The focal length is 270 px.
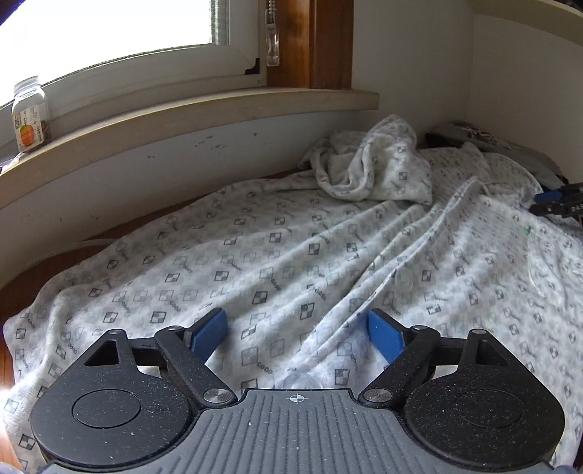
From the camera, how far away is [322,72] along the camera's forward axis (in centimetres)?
31.0

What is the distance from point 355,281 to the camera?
7.27 inches

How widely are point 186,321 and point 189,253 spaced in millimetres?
68

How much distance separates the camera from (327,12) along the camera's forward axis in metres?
0.259

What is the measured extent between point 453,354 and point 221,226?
0.676 ft

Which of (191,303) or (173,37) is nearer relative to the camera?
(191,303)

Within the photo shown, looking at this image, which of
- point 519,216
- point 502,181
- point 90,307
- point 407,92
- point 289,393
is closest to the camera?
point 289,393

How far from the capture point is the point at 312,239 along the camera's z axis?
0.216 metres

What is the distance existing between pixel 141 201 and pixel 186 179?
5.6 centimetres

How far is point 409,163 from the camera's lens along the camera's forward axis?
280mm

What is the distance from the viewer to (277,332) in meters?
0.147

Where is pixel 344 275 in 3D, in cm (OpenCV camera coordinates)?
(3.3, 1.8, 18.4)

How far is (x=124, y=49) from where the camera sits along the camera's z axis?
0.239 metres

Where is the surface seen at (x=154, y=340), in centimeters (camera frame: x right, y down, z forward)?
(-5.6, 3.6, 9.3)

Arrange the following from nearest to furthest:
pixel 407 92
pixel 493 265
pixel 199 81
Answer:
pixel 493 265 < pixel 199 81 < pixel 407 92

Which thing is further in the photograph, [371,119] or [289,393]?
[371,119]

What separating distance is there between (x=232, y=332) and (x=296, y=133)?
286mm

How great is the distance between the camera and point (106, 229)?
0.804 ft

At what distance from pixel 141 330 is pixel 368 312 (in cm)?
13.6

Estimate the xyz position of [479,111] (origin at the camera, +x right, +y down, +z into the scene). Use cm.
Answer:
(55.7, -41.5, 62.3)

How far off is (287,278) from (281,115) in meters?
0.191

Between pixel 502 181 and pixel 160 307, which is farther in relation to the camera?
pixel 502 181

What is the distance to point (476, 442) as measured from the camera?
38 mm
